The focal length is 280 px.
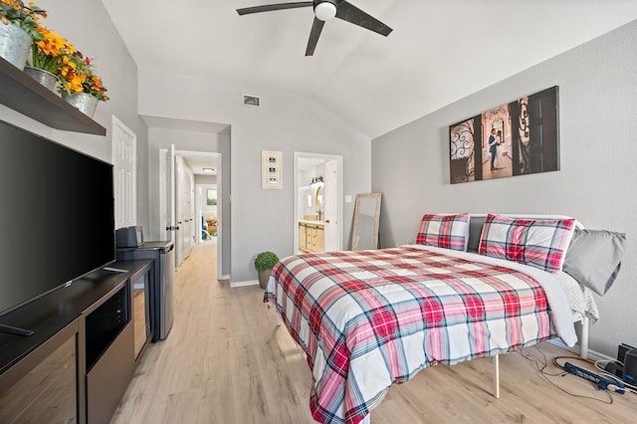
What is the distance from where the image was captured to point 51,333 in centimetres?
93

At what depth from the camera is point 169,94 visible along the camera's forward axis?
12.3ft

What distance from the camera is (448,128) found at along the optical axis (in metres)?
3.46

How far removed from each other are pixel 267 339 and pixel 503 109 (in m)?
3.14

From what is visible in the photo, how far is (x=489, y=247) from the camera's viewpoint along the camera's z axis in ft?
7.99

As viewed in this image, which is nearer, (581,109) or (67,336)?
(67,336)

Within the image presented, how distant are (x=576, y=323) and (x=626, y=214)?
36.1 inches

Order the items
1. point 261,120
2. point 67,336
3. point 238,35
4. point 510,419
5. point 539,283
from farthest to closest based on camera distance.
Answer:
point 261,120
point 238,35
point 539,283
point 510,419
point 67,336

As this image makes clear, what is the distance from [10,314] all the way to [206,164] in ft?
20.7

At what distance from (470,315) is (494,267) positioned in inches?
29.2

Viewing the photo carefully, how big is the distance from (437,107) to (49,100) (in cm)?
368

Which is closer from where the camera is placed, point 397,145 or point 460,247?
point 460,247

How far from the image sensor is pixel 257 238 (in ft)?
13.9

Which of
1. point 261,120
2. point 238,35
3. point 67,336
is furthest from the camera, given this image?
point 261,120

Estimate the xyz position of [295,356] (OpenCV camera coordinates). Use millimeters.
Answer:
(-182, 1126, 2178)

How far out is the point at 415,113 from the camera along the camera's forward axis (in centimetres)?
388

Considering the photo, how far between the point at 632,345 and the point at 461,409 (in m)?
1.48

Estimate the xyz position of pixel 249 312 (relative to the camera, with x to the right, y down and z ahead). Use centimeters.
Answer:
(-77, 111, 310)

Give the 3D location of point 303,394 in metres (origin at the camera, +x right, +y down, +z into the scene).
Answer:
(-0.10, 1.13, 1.74)

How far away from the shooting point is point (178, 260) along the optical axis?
524 centimetres

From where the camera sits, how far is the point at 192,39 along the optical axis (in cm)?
304

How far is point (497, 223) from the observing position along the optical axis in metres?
2.48
